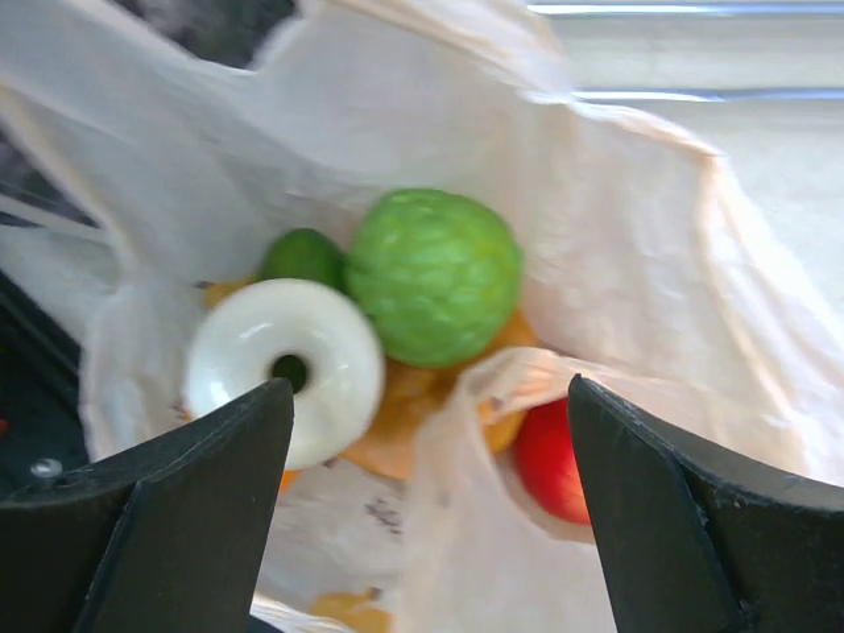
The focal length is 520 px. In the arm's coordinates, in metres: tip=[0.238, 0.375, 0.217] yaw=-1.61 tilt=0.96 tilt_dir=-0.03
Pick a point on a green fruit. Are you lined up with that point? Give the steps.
Green fruit: at (435, 260)
Spot straight below the gripper: (434, 379)
Offset right in the picture ~ 0.001 m
Offset up in the picture ~ 0.045 m
Picture right, in the arm's axes = (cos(yaw), sin(yaw)) = (cos(-1.61), sin(-1.61)) = (-0.039, -0.999)
Picture up, in the arm's axes = (-sin(yaw), cos(yaw)) = (0.999, -0.039)
Move = offset right * picture right + offset up * picture up = 0.001 * (-0.039, -0.999) + 0.045 * (0.999, -0.039) = (0.045, -0.003) m
Target = tip + move = (0.238, 0.375) + (0.045, -0.003) = (0.283, 0.372) m
Distance to move = sqrt(0.045**2 + (-0.003)**2) = 0.045 m
Lined up (within 0.02 m)? 0.045 >= 0.02, so no
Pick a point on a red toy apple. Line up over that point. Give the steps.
Red toy apple: at (543, 449)
Spot straight below the gripper: (434, 379)
Offset right in the picture ~ 0.053 m
Offset up in the picture ~ -0.034 m
Picture right, in the arm's axes = (cos(yaw), sin(yaw)) = (cos(-1.61), sin(-1.61)) = (-0.039, -0.999)
Picture up, in the arm's axes = (-sin(yaw), cos(yaw)) = (0.999, -0.039)
Move = offset right * picture right + offset up * picture up = 0.053 * (-0.039, -0.999) + (-0.034) * (0.999, -0.039) = (-0.036, -0.052) m
Target = tip + move = (0.238, 0.375) + (-0.036, -0.052) = (0.202, 0.323) m
Distance to move = sqrt((-0.036)**2 + (-0.052)**2) = 0.063 m
Lined up before moving (within 0.02 m)? 0.063 >= 0.02, so no
